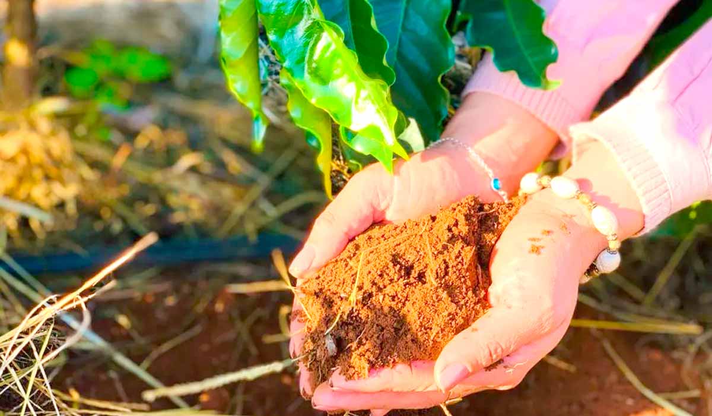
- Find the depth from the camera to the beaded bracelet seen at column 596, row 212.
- 546 millimeters
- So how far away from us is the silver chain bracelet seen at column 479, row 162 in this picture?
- 588 millimeters
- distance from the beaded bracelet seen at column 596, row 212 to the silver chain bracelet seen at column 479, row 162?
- 72 millimeters
